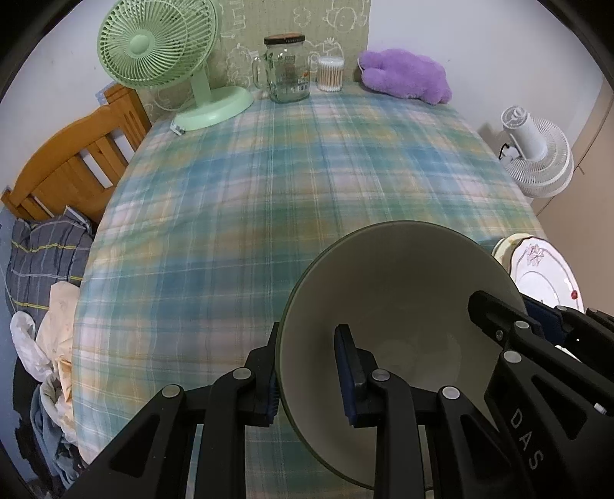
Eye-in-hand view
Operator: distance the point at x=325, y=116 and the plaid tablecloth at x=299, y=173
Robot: around 16.0 centimeters
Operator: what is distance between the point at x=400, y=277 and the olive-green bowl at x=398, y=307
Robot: around 2.1 centimeters
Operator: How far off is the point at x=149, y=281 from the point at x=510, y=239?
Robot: around 39.4 centimeters
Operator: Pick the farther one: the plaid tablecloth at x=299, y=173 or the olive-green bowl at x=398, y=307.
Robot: the plaid tablecloth
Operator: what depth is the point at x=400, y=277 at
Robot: around 13.5 centimeters
